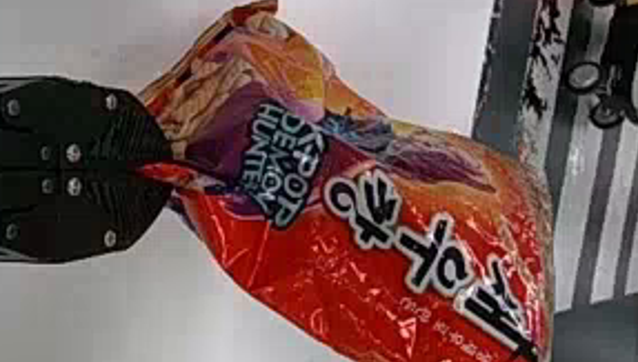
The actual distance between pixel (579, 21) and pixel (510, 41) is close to 82.0 centimetres.
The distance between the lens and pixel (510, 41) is 210.4 centimetres.
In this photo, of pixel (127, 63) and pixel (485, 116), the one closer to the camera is pixel (127, 63).
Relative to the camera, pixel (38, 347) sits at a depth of 25.1 centimetres.
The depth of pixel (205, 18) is 28.9 centimetres.
